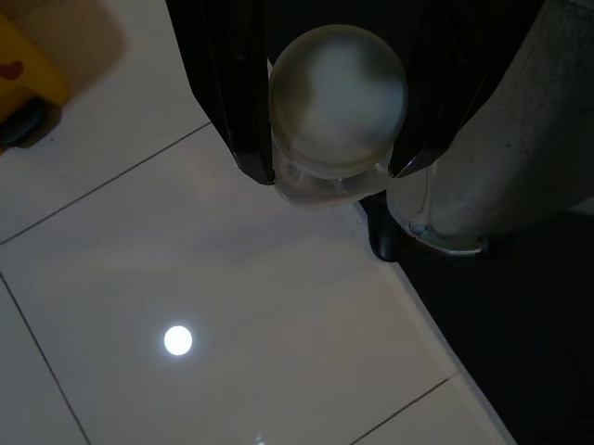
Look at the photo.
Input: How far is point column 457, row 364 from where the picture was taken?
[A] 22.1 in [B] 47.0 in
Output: A
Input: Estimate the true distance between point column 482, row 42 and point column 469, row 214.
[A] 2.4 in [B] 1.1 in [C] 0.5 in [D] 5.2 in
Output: D
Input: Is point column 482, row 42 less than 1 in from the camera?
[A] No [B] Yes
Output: A
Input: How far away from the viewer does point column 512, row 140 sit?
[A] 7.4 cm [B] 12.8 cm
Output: B
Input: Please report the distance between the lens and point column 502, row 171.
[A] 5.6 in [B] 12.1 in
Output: A
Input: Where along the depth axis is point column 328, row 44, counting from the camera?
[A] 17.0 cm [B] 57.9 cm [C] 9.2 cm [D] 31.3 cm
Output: C
